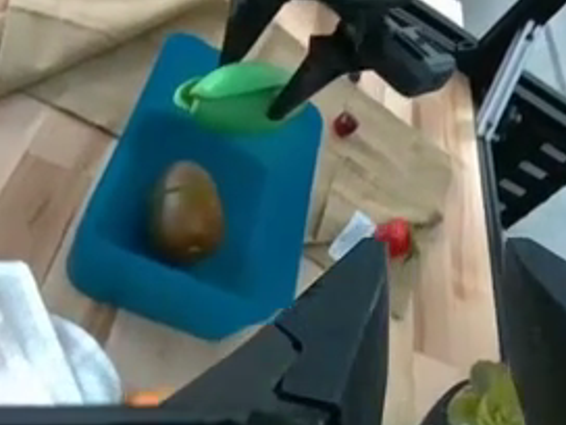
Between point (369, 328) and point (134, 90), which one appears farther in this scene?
point (134, 90)

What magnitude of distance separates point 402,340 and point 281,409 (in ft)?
1.579

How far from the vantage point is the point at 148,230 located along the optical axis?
441 mm

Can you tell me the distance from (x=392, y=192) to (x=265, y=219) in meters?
0.162

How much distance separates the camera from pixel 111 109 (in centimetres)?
50.3

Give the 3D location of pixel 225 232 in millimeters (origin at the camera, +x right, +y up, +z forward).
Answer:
(-38, -13, 489)

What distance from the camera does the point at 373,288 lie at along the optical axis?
0.085 meters

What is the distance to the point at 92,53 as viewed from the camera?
0.513m

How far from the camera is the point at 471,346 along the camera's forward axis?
21.98 inches

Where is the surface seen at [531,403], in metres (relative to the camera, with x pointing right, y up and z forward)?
(0.034, -0.026, 0.089)

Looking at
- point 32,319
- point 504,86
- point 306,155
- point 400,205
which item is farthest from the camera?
point 504,86

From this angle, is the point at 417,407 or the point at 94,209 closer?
the point at 94,209

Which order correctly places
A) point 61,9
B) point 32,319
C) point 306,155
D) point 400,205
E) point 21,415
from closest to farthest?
1. point 21,415
2. point 32,319
3. point 306,155
4. point 61,9
5. point 400,205

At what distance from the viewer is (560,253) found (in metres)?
2.331

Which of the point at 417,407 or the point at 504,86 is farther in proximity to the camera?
the point at 504,86

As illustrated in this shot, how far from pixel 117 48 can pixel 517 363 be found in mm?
494

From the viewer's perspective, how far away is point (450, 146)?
0.713m

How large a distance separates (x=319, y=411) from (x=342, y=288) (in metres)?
0.029

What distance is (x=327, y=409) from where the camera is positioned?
59 mm

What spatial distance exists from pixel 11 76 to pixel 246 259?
192 mm

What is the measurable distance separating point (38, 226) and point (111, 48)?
17.0 centimetres

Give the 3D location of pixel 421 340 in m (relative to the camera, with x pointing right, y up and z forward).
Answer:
(0.111, -0.101, 0.534)

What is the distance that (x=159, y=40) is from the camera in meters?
0.564
